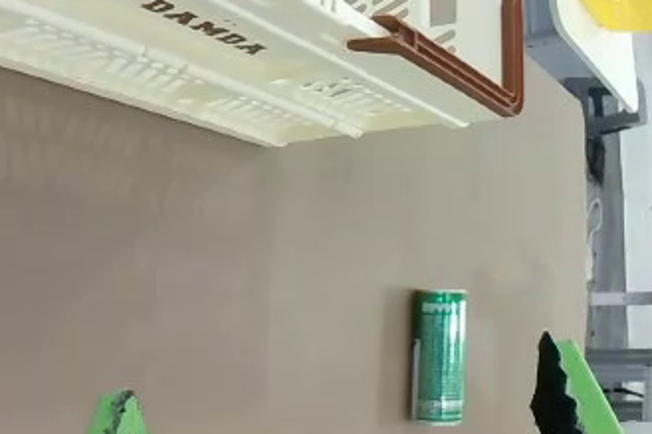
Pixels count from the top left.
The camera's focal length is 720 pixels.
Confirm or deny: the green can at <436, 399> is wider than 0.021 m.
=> Yes.
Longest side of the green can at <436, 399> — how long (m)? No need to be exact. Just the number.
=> 0.13
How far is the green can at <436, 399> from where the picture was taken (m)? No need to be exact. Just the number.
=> 0.66
